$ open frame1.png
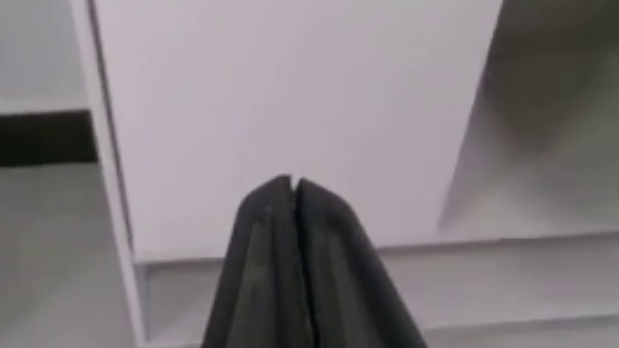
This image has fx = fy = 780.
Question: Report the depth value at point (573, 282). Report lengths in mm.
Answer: 749mm, roughly.

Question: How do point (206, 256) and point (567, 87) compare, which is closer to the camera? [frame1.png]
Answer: That would be point (206, 256).

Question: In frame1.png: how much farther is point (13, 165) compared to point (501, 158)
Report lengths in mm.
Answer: Around 145mm, I think.

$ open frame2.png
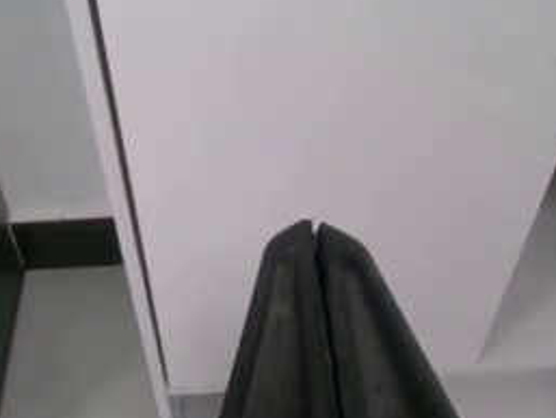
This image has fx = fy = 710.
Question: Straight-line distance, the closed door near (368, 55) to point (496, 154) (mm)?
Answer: ~104mm

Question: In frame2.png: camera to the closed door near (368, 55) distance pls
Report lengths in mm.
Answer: It's about 352mm away.

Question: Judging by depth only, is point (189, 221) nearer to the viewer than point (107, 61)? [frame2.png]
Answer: Nope.

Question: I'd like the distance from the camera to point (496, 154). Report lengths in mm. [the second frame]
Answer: Approximately 404mm.

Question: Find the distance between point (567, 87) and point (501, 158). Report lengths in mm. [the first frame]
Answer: I'd say 117mm.

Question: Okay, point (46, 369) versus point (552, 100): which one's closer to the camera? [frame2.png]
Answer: The nearer one is point (552, 100).

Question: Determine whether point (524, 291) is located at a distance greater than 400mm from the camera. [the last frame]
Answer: Yep.

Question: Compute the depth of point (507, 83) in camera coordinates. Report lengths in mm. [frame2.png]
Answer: Somewhere near 371mm.

